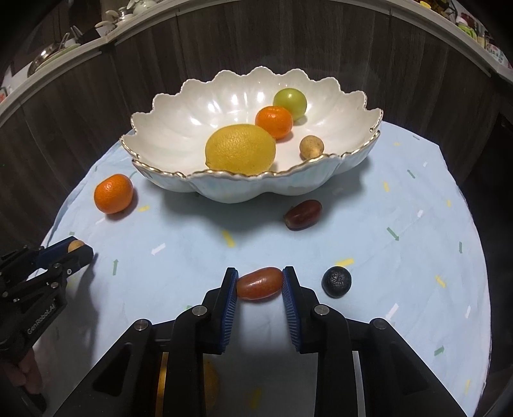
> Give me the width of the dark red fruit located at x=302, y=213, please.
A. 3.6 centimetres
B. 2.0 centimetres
B
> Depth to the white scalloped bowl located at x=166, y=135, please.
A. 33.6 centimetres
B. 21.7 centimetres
B
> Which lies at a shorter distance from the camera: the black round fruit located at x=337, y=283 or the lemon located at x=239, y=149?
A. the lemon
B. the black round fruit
B
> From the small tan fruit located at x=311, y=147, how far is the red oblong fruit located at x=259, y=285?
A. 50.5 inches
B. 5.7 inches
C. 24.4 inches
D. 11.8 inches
B
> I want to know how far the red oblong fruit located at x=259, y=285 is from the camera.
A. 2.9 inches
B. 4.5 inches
B
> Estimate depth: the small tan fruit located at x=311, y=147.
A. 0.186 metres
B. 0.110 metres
A
